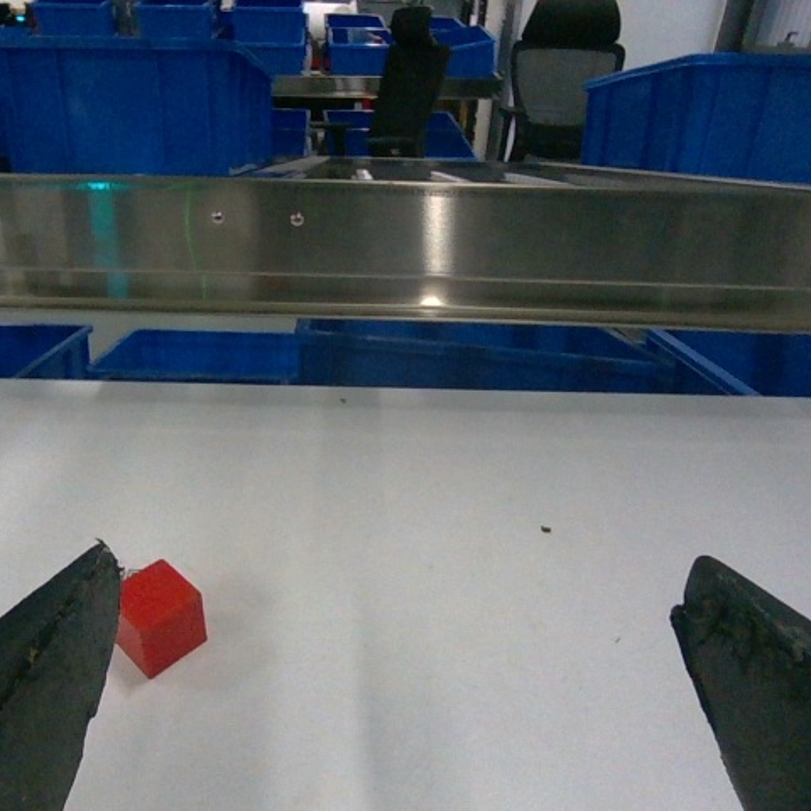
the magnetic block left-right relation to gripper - left
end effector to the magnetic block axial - 15.2cm
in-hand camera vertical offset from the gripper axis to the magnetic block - down 17.0cm
